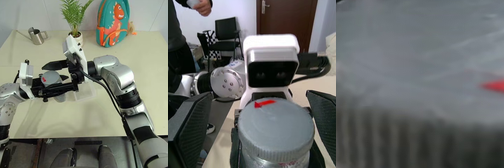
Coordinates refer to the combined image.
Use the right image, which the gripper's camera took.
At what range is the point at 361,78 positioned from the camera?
0.205 ft

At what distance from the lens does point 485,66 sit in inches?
2.58

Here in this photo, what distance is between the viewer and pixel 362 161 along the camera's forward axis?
0.062 metres

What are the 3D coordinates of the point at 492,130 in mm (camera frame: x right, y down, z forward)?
(11, 7, 53)

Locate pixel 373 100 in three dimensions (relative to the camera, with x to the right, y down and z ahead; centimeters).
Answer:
(-0.8, 0.3, 5.9)

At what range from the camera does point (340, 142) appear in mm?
63

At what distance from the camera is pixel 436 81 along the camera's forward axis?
6.1 cm

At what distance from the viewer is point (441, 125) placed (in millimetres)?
54

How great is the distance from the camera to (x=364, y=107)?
0.194ft

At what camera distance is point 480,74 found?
0.063m

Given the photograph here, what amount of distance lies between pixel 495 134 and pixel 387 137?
1.8 cm
